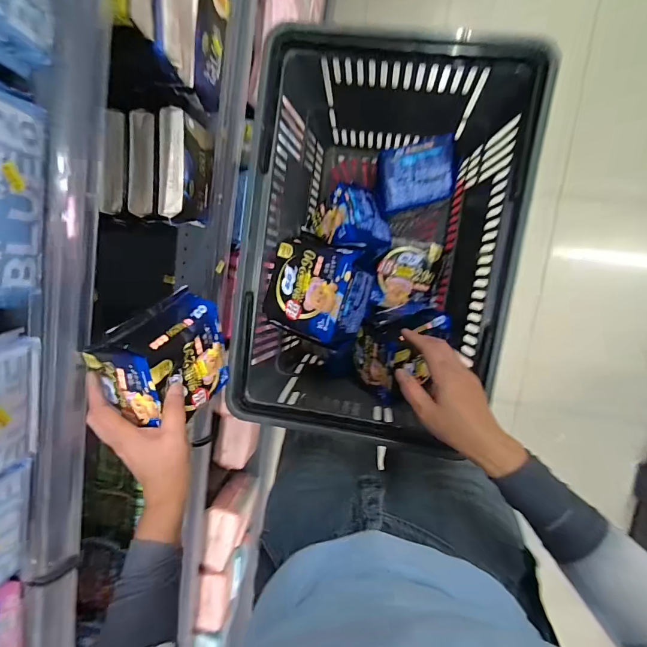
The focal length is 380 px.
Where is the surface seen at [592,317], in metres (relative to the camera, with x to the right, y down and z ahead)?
(0.831, -0.018, 1.173)

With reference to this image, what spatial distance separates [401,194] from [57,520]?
1.890ft

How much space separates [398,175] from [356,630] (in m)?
0.524

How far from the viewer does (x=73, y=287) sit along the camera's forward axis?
1.195 feet

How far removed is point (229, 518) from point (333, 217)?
728mm

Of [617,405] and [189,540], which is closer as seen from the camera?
[189,540]

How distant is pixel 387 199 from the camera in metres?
0.561

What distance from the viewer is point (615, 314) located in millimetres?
1126

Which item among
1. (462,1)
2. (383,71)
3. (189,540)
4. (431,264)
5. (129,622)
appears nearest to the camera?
(129,622)

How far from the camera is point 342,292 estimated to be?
463mm

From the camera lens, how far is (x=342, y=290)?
46.3cm

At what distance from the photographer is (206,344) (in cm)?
42.4

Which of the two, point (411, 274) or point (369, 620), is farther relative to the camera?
point (411, 274)

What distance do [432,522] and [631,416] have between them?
0.971 m

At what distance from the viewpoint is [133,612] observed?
32.5 centimetres

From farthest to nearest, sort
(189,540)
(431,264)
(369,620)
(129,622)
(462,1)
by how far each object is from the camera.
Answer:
(462,1) > (189,540) > (431,264) > (129,622) > (369,620)

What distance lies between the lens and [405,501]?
1.463ft

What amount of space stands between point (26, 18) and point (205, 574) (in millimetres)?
1031

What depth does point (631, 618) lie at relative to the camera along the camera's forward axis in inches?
11.28

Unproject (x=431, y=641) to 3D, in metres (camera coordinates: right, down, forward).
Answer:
(0.065, 0.190, 0.227)

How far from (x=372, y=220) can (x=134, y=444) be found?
1.373 ft

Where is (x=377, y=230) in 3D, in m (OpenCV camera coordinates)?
(0.079, -0.137, 0.559)

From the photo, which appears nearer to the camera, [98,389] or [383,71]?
[98,389]
